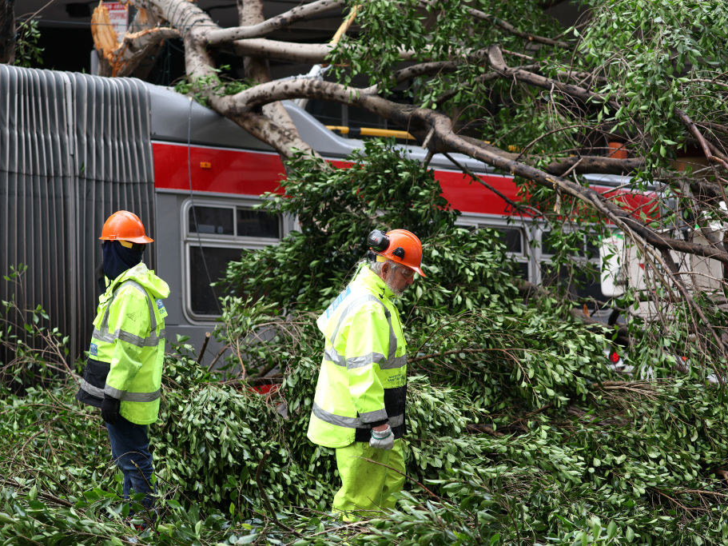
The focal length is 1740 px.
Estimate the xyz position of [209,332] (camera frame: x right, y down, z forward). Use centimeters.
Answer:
(-145, 56, 1633)

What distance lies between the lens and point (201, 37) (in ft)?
63.4

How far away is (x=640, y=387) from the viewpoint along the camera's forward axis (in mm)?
12919

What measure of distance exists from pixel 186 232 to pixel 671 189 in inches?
216

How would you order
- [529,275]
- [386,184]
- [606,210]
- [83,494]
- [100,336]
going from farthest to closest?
[529,275] > [386,184] > [606,210] > [100,336] > [83,494]

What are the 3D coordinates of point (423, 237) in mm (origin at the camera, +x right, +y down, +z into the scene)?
(531, -318, 15373)

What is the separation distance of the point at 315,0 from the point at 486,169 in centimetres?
275

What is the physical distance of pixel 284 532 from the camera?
307 inches

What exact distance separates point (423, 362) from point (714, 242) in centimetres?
231

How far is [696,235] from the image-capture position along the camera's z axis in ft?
43.0

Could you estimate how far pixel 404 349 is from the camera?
982 centimetres

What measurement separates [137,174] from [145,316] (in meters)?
5.67

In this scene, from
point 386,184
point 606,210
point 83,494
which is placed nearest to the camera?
point 83,494

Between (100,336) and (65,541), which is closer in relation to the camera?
(65,541)

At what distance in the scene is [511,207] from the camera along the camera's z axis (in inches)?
766

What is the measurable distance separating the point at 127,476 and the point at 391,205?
17.7 ft

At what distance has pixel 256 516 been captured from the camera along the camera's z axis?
389 inches

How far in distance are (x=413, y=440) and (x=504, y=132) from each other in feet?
24.4

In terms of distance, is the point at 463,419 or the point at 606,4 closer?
the point at 463,419

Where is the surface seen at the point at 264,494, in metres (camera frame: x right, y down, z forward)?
(-0.48, 1.06, 8.31)

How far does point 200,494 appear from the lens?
11.2 metres

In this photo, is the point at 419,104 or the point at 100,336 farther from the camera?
the point at 419,104

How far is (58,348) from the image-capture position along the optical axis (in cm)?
1440
